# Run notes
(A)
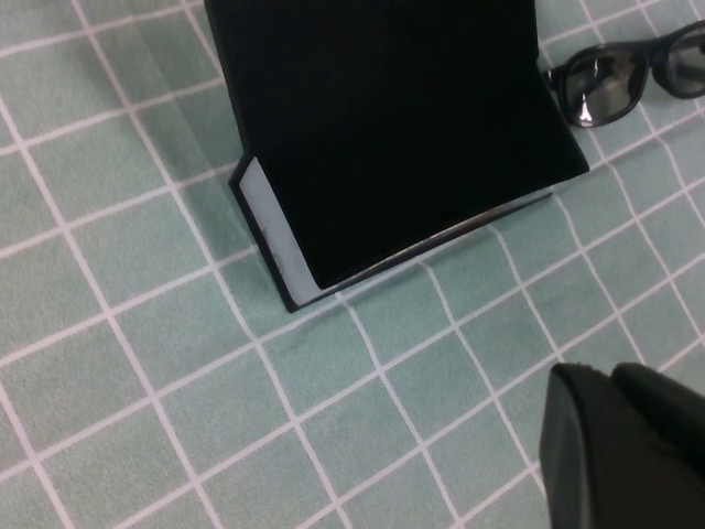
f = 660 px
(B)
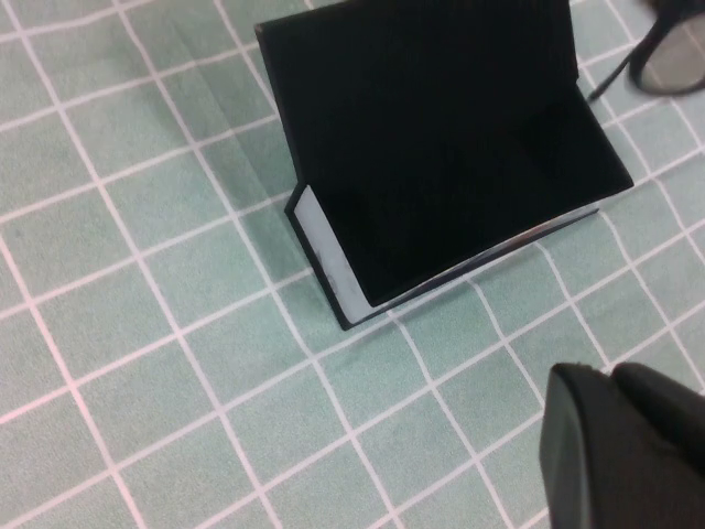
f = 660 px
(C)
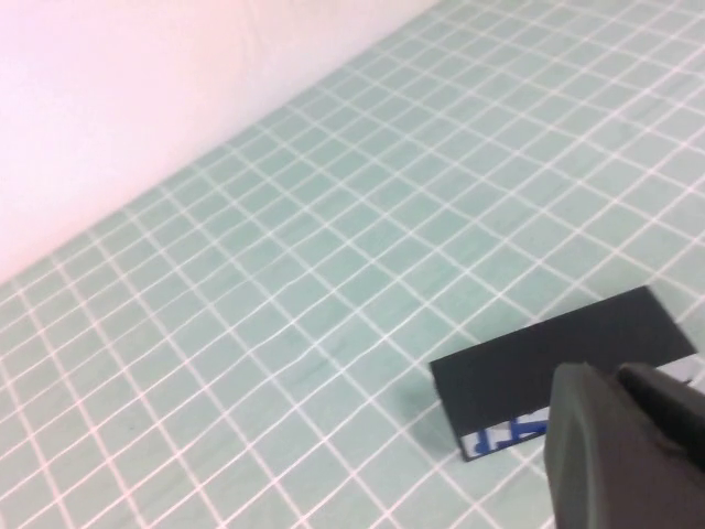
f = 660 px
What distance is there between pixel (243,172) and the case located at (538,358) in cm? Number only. 43.6
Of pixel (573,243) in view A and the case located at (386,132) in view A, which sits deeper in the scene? pixel (573,243) in view A
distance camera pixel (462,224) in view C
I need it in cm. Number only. 62.1
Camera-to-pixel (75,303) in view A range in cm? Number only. 27.2
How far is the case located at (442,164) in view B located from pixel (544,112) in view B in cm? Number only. 6.5
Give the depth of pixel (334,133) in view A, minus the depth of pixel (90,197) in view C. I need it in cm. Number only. -47.6
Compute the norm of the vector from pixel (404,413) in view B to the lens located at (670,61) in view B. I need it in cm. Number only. 28.1
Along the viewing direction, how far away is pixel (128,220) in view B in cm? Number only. 30.7
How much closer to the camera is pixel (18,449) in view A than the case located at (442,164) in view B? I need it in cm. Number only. 5.1
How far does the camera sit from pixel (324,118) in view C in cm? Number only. 79.3
